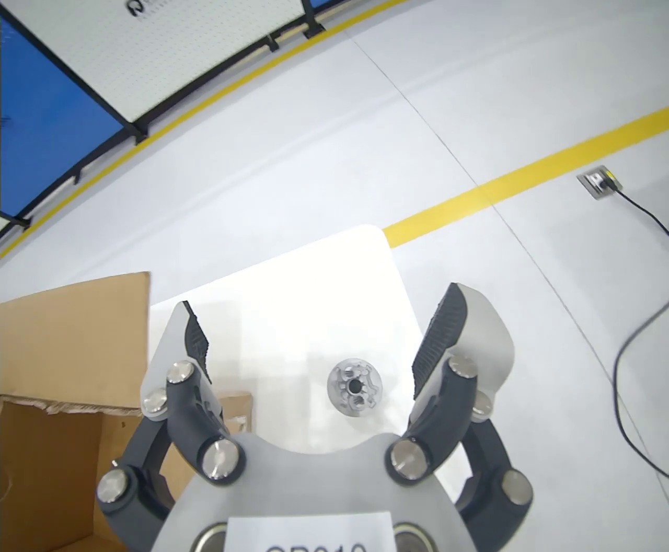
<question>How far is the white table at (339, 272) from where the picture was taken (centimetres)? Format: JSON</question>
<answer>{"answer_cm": 36.1}</answer>
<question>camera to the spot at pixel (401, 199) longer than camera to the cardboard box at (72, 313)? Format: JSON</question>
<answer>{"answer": true}</answer>
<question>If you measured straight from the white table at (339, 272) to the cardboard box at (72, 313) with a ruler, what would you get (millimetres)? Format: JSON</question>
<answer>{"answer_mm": 300}</answer>
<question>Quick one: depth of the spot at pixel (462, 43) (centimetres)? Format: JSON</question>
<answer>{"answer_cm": 124.4}</answer>
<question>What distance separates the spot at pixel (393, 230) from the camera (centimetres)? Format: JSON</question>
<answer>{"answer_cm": 97.4}</answer>
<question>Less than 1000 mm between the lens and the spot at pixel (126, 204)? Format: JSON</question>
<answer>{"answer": false}</answer>
